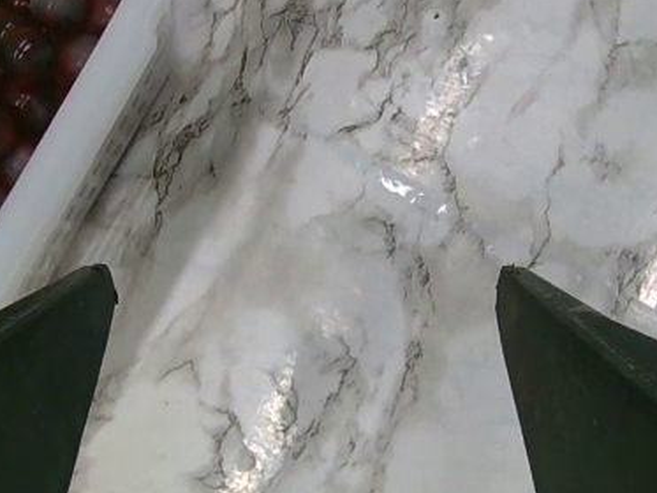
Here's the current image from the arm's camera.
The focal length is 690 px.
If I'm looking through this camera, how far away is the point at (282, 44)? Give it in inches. Around 12.2 in
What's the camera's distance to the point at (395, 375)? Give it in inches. Around 11.3 in
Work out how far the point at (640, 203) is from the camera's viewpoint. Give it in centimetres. Around 28.3 cm
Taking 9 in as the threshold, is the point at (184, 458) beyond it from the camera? Yes
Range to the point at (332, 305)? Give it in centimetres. Around 29.3 cm
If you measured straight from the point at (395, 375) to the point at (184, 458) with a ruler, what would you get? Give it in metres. Around 0.094 m
